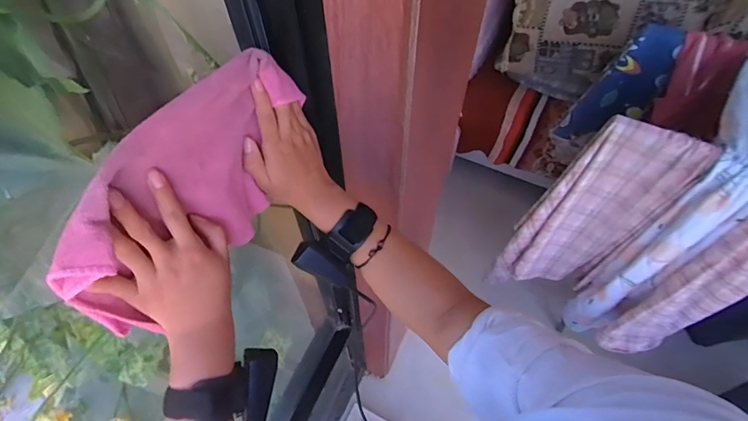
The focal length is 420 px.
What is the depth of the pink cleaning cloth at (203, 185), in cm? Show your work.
Opposite edges: (291, 78), (73, 308)
Physical span ≈ 27.4 cm
Span in the image = √((291 - 73)² + (308 - 78)²) = 317 px
Distance = focal length × physical span / span in the image = 420 × 27.4 / 317 = 36.3 cm
